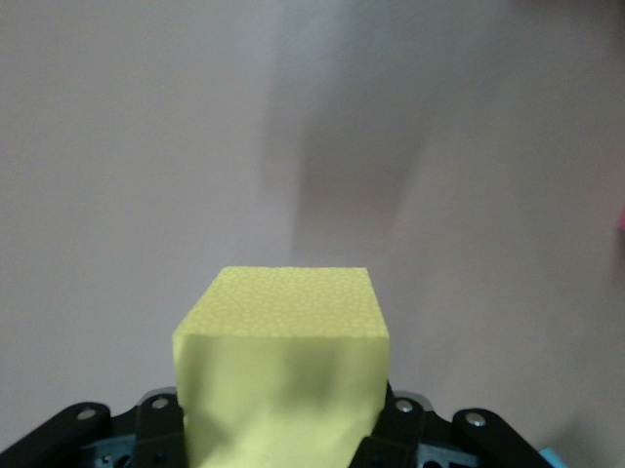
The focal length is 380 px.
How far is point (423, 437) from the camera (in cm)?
10.5
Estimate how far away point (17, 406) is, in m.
0.30
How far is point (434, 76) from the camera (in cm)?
22.7
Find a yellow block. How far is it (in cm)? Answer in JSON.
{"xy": [280, 348], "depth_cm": 10.5}
